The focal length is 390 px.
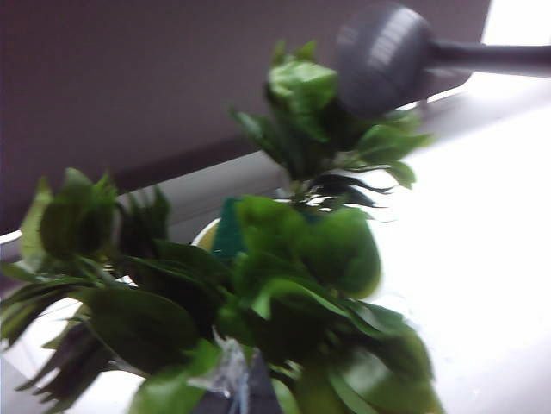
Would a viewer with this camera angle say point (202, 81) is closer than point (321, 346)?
No

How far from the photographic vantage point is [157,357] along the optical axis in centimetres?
21.5

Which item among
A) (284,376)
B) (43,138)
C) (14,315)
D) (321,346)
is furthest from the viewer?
(43,138)

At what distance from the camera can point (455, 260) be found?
48.7 cm

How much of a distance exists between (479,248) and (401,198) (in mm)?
125

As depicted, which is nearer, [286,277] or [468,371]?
[286,277]

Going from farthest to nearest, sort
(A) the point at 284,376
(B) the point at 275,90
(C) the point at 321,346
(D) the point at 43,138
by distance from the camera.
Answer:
(D) the point at 43,138, (B) the point at 275,90, (C) the point at 321,346, (A) the point at 284,376

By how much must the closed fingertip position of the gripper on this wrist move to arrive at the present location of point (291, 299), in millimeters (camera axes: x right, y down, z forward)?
(14, 10, 111)

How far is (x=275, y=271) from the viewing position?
20.8 centimetres

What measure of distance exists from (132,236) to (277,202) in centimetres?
13.7

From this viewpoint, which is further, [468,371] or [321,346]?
[468,371]

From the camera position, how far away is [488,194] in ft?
1.827

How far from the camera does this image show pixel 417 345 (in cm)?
20.2

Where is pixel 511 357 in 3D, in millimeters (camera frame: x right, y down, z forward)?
(233, 152, 399)

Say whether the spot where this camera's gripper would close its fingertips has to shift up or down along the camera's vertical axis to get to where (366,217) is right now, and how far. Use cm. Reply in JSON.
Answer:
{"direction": "up", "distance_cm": 3.2}

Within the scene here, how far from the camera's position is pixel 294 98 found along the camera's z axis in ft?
1.049

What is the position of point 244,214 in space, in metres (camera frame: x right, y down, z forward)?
(-0.022, 0.004, 0.227)

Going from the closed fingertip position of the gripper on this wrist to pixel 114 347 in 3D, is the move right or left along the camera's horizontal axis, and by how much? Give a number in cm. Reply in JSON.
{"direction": "left", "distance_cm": 8.1}

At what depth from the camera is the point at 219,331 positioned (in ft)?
0.750

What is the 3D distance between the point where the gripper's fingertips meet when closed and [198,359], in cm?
13.2

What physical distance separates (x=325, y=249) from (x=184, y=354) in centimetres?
9.8

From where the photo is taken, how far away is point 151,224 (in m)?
0.301

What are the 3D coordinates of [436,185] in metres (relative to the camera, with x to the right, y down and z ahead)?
(0.228, -0.034, 0.581)

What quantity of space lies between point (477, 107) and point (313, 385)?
658mm

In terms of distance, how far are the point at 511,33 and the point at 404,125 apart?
0.744 m

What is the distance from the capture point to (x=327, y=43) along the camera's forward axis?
0.552 m

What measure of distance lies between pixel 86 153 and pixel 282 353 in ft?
1.424
